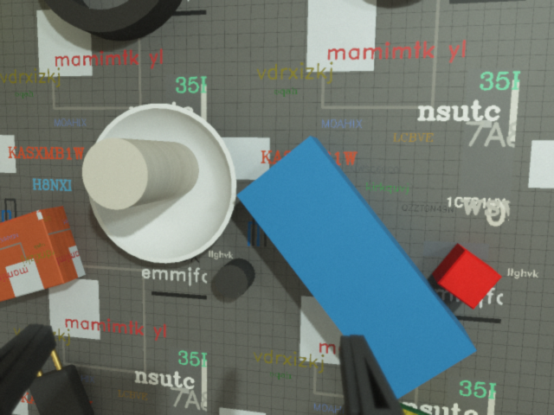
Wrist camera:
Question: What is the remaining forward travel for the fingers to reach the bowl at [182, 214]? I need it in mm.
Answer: around 188 millimeters

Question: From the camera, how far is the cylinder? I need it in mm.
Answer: around 242 millimeters

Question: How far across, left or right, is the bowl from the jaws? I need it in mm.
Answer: left by 51 millimeters

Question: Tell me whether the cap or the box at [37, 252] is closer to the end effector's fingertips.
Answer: the cap

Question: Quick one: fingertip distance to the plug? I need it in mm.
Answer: around 282 millimeters

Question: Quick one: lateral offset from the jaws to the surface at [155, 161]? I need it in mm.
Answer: left by 50 millimeters

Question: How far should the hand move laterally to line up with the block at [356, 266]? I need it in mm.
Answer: right by 64 millimeters

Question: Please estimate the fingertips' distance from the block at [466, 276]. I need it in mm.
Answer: around 195 millimeters

